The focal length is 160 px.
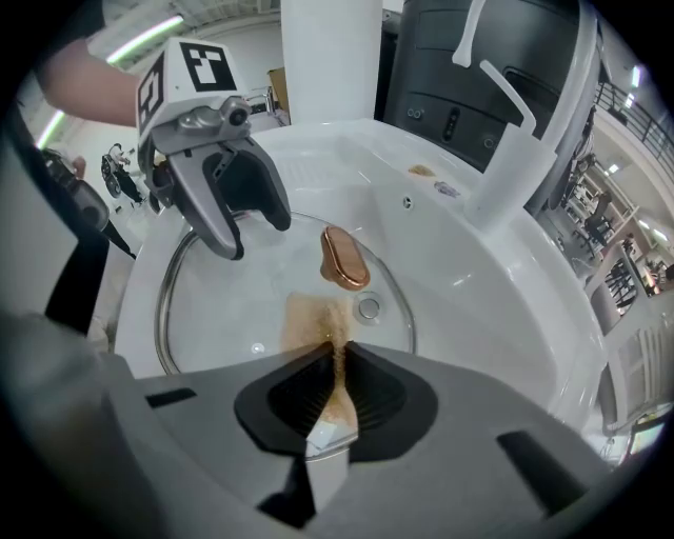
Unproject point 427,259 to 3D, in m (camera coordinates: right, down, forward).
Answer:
(0.127, -0.006, 0.212)

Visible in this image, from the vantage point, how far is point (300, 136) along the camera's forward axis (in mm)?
342

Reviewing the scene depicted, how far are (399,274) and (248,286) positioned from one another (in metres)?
0.28

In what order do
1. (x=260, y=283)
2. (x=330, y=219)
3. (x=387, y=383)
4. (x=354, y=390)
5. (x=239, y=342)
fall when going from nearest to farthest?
(x=387, y=383), (x=354, y=390), (x=239, y=342), (x=260, y=283), (x=330, y=219)

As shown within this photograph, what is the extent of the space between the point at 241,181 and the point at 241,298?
205 millimetres

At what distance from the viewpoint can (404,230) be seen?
0.795ft

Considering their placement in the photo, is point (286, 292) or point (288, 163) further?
point (288, 163)

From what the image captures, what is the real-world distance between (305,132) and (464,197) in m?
0.40

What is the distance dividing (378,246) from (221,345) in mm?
346

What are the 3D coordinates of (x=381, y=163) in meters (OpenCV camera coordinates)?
(0.076, -0.179, 0.251)

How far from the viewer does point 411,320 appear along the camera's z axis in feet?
0.81

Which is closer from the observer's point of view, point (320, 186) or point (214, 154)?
point (214, 154)

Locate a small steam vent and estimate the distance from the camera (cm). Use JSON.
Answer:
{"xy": [369, 307], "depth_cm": 27.0}

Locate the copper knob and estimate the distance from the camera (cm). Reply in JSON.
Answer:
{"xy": [342, 256], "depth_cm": 13.6}

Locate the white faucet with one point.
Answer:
(515,147)

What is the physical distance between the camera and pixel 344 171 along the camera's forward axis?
0.32 metres

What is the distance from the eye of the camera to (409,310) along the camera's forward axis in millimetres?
255

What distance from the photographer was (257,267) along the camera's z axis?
0.29 m

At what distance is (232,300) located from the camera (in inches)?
10.20

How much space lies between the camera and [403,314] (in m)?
0.26
